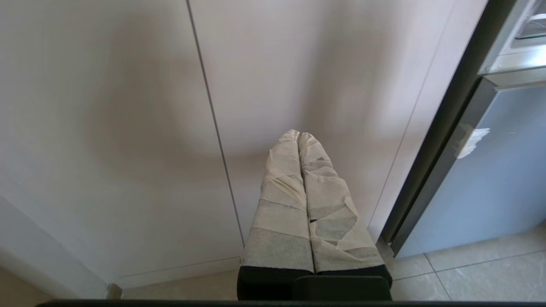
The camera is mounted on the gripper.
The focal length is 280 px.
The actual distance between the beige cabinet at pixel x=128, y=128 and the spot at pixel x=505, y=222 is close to 129.1 centimeters.
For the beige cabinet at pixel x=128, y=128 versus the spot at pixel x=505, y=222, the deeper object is the spot at pixel x=505, y=222.
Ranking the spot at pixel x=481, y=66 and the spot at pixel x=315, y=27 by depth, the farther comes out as the spot at pixel x=481, y=66.
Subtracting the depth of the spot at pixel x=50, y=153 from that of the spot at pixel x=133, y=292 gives 50.3 centimeters.
